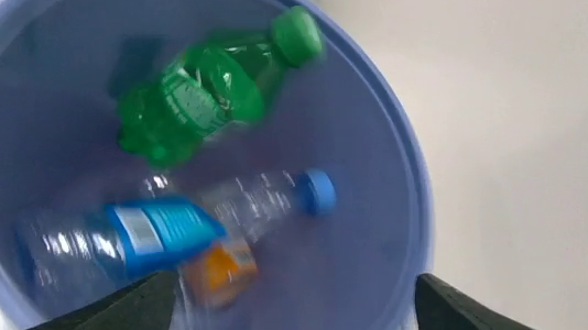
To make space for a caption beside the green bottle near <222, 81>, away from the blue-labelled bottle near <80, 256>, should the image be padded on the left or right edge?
right
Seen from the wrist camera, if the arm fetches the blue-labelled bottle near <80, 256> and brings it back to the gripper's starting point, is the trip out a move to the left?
yes
